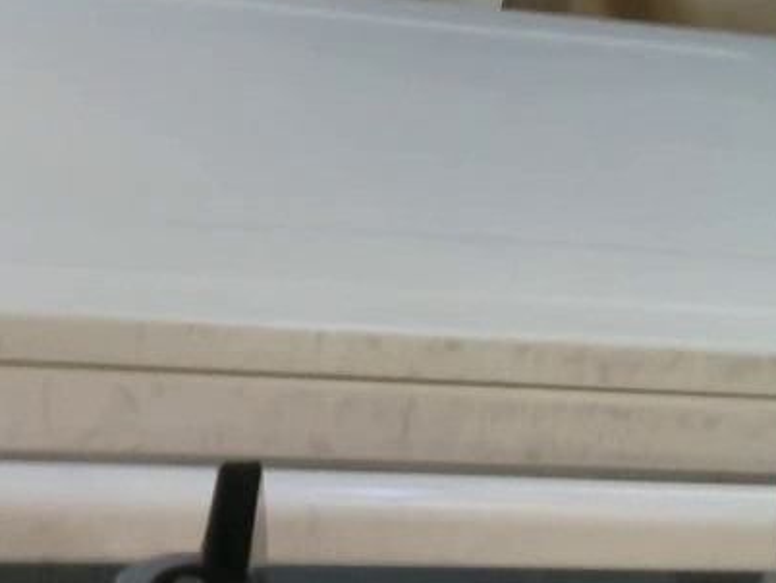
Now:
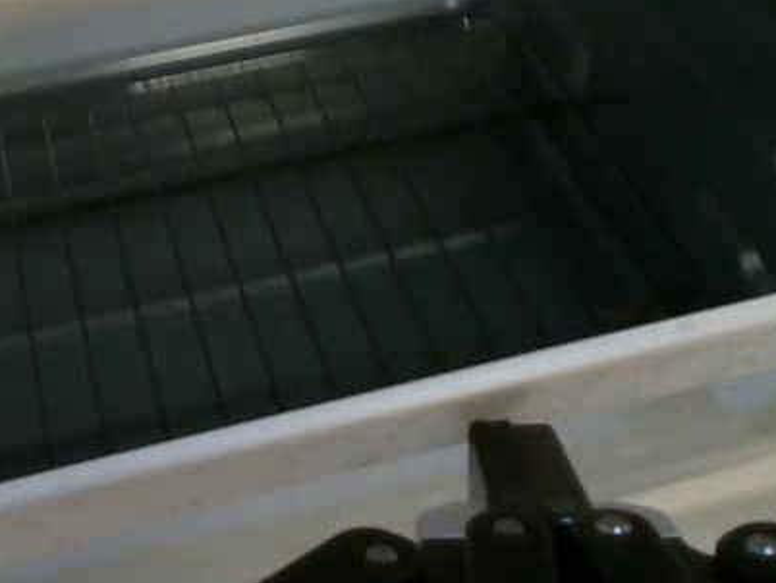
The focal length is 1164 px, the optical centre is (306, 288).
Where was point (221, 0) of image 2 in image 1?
[328, 407]
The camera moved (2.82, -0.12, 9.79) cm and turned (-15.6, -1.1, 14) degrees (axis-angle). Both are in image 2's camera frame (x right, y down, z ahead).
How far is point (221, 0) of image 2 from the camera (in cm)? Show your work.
Same point in image 1: (328, 407)
Lens distortion: small
Without the rotation = (328, 407) rotated by (15.6, 1.1, -14) degrees = (340, 79)
Shift in x = 340 - 221 = 119 px
Pixels from centre = 340 - 306 = 34 px
Depth = (focal length · move right - pixels from centre · move ahead) / shift = (1164 · 2.82 - 34 · 9.79) / 119 = (3282.48 - 332.86) / 119 = 2949.62 / 119 = 24.8 cm
